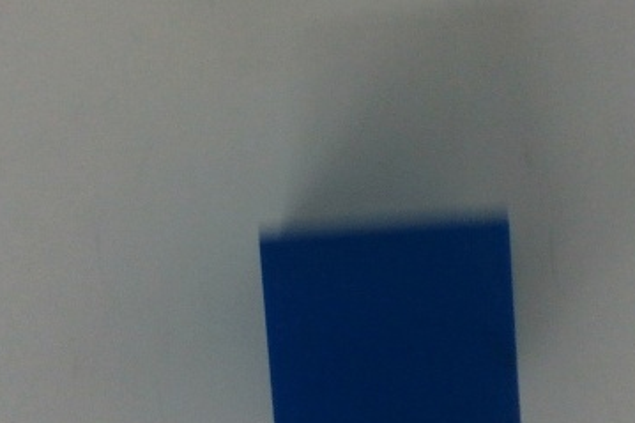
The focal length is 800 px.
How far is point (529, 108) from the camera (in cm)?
20.5
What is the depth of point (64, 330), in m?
0.206
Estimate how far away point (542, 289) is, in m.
0.207
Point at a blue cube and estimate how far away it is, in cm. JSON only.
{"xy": [388, 296], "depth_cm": 15.1}
